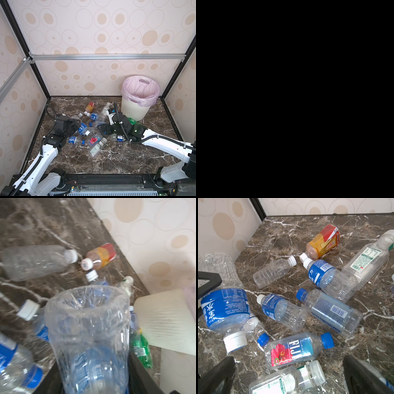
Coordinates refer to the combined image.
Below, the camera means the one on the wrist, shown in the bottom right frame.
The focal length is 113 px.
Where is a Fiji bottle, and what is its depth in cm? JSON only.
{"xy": [292, 349], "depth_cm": 25.0}
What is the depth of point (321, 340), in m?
0.246
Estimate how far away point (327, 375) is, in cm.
25.3
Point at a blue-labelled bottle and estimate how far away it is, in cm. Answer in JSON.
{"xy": [225, 305], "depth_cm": 16.8}
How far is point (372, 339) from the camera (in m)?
0.249
